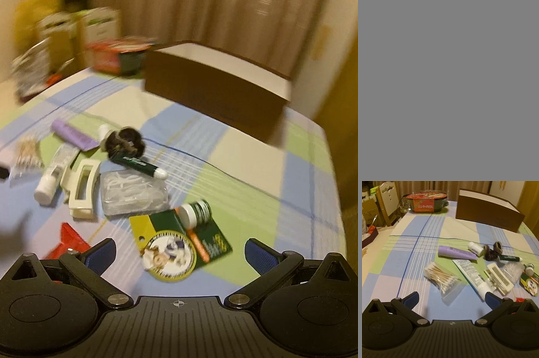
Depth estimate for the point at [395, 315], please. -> about 6.0 cm
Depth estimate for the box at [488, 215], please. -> about 39.4 cm
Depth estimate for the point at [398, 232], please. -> about 34.4 cm
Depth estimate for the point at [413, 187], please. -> about 105.1 cm
